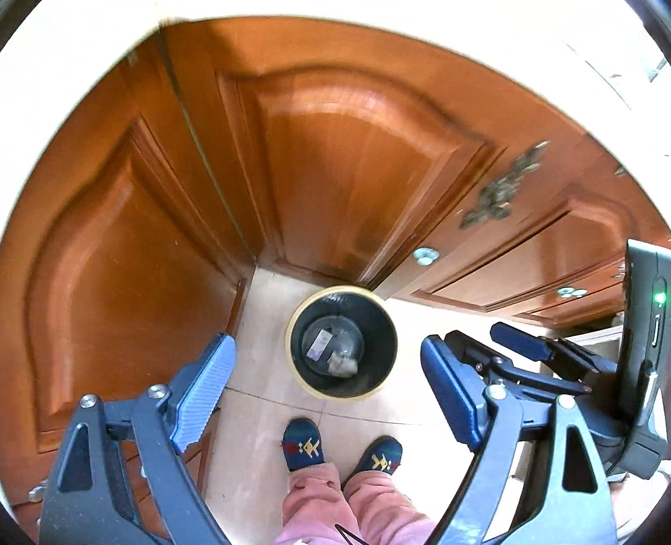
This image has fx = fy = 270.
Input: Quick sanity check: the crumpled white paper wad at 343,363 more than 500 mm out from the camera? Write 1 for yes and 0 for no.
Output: 1
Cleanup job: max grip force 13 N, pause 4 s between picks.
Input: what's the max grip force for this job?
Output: The max grip force is 13 N.
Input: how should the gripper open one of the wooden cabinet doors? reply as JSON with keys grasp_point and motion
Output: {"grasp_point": "the metal handle or knob", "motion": "pull gently outward and let the door swing on its hinge"}
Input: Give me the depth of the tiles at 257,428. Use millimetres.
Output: 649
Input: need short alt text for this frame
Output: Gripper view down at wooden cabinets and a bin
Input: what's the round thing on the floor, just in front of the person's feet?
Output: It's a dark round bin with a pale rim and a bit of trash inside.
